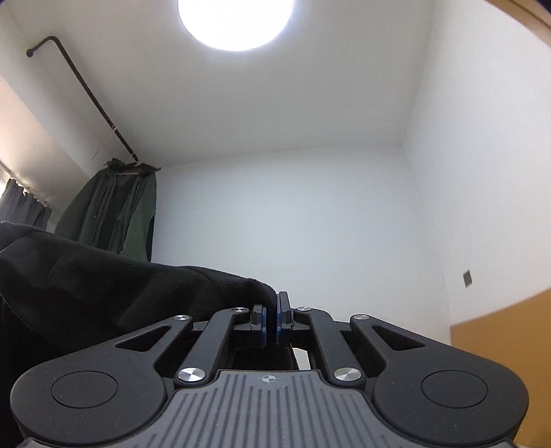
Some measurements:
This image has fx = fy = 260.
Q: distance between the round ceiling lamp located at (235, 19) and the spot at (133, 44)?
Roughly 24.0 inches
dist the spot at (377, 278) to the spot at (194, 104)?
Roughly 57.9 inches
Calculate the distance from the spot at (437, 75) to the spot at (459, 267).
Roughly 42.2 inches
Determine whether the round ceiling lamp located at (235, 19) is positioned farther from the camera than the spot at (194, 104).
No
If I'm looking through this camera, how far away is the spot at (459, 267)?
Roughly 42.6 inches
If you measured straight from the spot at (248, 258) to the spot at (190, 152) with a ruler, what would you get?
Roughly 37.5 inches
